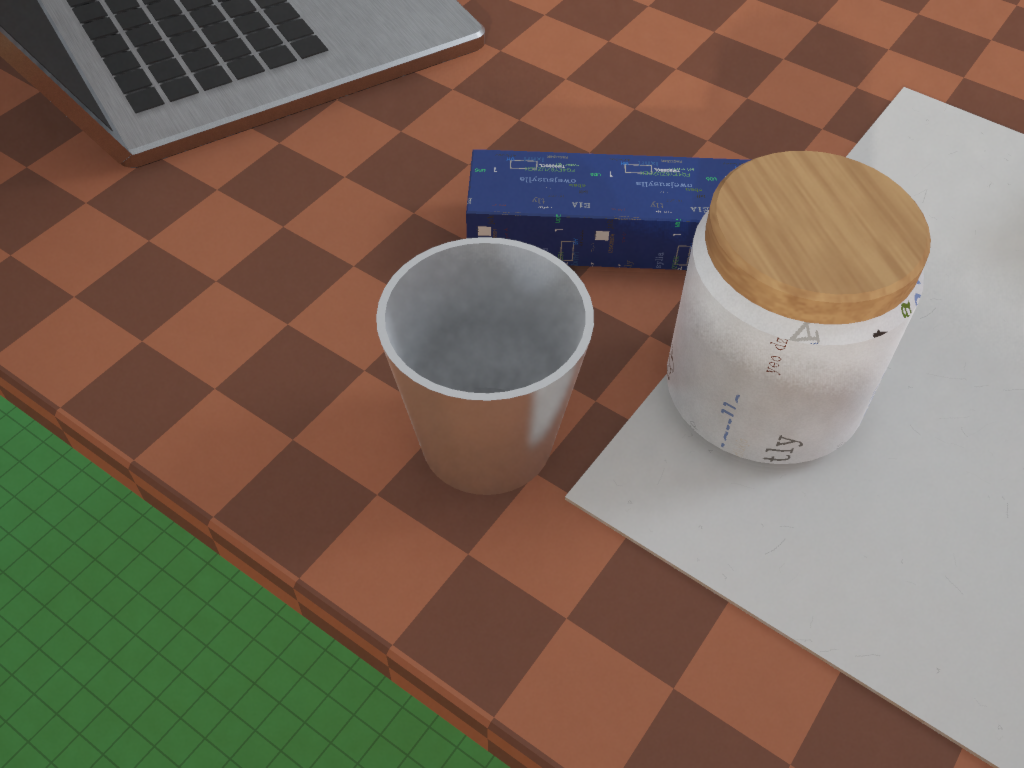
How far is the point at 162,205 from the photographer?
51.5 cm

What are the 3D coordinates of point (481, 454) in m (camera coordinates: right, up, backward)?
(-0.011, -0.026, -0.381)

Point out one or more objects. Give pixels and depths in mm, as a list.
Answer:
- jar [794,304]: 348 mm

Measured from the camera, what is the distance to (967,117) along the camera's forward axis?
563 mm

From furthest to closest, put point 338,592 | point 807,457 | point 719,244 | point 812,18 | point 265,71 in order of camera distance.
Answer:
point 812,18 > point 265,71 > point 807,457 > point 338,592 > point 719,244

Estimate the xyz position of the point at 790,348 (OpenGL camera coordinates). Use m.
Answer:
(0.097, 0.012, -0.360)

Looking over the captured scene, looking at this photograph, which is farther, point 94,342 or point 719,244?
point 94,342

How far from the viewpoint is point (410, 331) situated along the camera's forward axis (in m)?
0.40

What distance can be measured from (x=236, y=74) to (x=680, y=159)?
0.25 metres

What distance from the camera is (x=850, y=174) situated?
14.98 inches

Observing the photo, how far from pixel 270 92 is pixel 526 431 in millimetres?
285

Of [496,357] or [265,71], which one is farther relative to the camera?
[265,71]

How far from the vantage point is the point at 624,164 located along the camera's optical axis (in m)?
0.49

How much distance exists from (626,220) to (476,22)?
0.661 ft

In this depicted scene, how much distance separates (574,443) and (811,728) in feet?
0.47

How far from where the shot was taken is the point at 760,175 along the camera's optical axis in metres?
0.38

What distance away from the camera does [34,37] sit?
19.80 inches

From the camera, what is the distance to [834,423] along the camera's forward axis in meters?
0.40
